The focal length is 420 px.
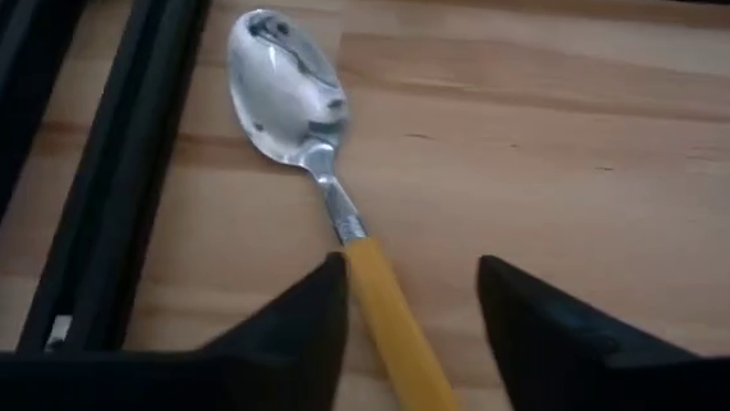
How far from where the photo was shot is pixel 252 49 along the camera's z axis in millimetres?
165

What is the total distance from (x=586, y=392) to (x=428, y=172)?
0.112 metres

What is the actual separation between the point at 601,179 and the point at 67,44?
0.233 meters

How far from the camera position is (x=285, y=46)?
0.553ft

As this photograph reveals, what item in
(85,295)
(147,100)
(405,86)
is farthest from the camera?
(405,86)

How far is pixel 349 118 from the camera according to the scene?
0.171 meters

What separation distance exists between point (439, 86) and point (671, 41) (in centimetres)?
11.4

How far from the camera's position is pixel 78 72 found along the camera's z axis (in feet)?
0.592

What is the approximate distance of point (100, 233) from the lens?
0.460 ft

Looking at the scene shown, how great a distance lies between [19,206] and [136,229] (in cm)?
5.2

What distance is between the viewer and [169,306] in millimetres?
149

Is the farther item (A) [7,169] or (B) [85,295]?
(A) [7,169]

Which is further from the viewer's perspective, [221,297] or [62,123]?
[62,123]

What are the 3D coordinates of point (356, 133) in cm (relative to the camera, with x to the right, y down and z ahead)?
(-0.3, -2.9, 17.0)

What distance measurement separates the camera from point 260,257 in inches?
6.12

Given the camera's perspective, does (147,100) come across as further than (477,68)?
No

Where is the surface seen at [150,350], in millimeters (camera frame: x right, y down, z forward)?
(-76, 51, 149)

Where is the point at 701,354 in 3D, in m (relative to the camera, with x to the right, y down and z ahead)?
(0.122, 0.054, 0.144)

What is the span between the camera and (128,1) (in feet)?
0.631

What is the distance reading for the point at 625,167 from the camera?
0.542ft

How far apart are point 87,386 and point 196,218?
131mm

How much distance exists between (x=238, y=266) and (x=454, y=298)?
3.15 inches

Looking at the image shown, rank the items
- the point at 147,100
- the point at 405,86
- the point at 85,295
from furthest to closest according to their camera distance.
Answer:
the point at 405,86 > the point at 147,100 > the point at 85,295
